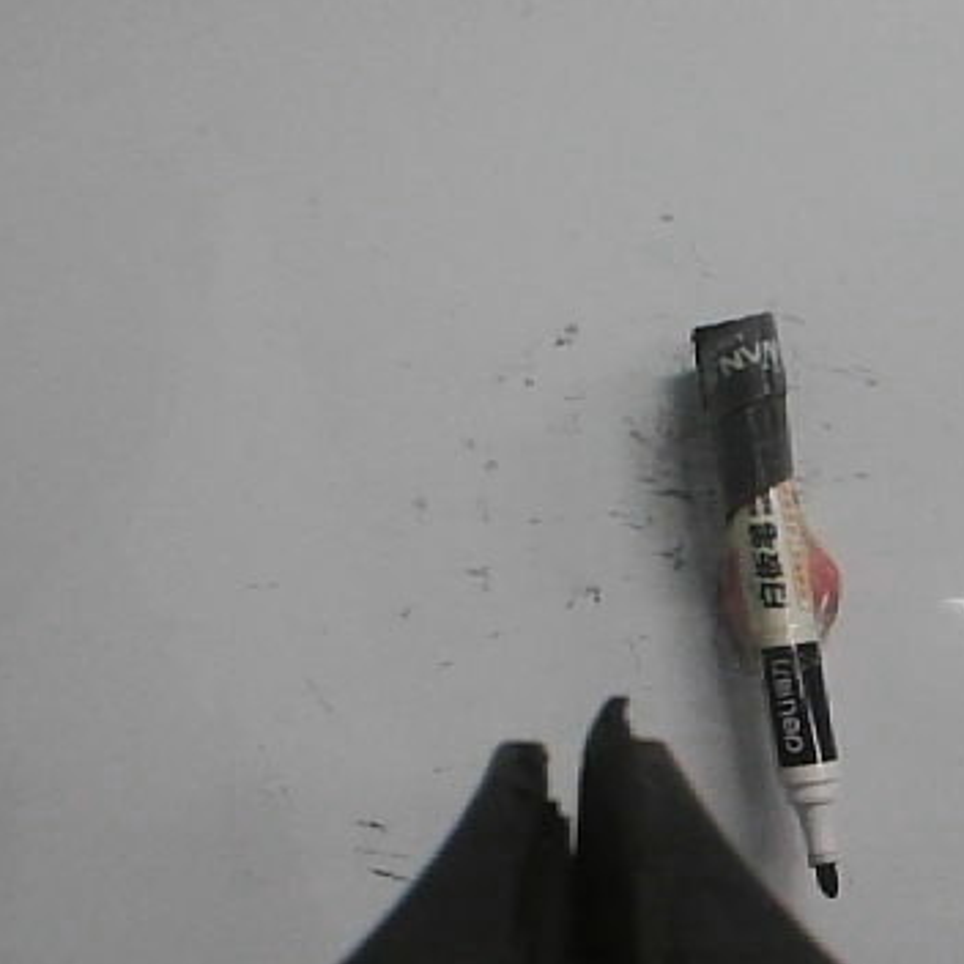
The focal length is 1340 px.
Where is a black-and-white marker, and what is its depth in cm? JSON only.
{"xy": [768, 571], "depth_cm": 31.3}
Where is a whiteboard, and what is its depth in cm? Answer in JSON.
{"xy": [94, 319], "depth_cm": 38.2}
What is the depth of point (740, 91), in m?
0.376
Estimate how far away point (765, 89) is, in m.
0.376
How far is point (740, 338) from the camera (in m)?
0.324
